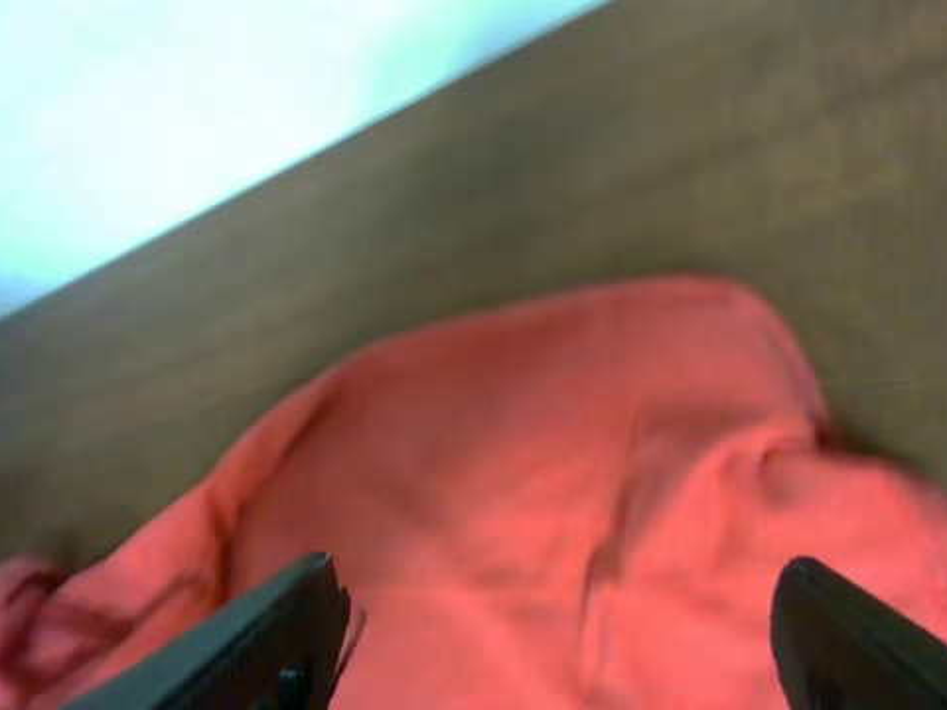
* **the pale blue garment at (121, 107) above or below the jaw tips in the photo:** above
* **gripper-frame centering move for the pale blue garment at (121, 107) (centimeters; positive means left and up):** [25.0, 4.9]
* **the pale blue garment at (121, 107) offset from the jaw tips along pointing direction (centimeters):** 31.2
